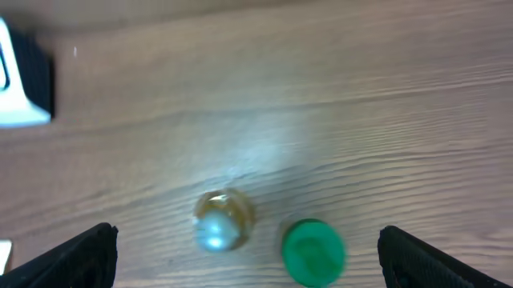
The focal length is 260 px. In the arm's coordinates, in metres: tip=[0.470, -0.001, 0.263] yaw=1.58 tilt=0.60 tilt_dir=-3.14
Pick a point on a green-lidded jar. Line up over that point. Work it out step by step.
Green-lidded jar: pixel (313, 247)
Spot straight below the gripper: (254, 200)
Offset right in the picture ≈ 0.062 m
Offset up in the picture ≈ -0.043 m
Picture right, in the arm's axes = (cos(yaw), sin(yaw)) = (cos(1.58), sin(1.58)) = (-0.009, 1.000)
Picture up, in the arm's axes = (-sin(yaw), cos(yaw)) = (-1.000, -0.009)
Move = offset right * picture right + offset up * picture up = 0.062 * (-0.009, 1.000) + (-0.043) * (-1.000, -0.009) = (0.042, 0.062) m
Target = tip + move = (0.470, -0.001) + (0.042, 0.062) = (0.512, 0.061) m
Distance to move = sqrt(0.042^2 + 0.062^2) = 0.075 m
Lined up before the move (within 0.02 m)? 0.075 >= 0.02, so no
